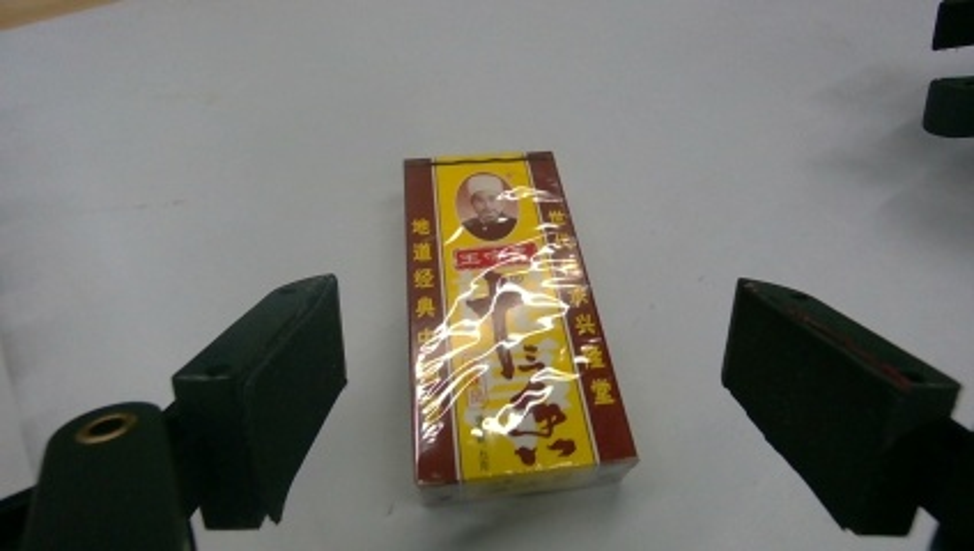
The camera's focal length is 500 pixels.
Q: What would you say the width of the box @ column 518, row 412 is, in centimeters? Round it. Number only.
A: 6
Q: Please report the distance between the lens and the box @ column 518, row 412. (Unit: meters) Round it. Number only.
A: 0.14
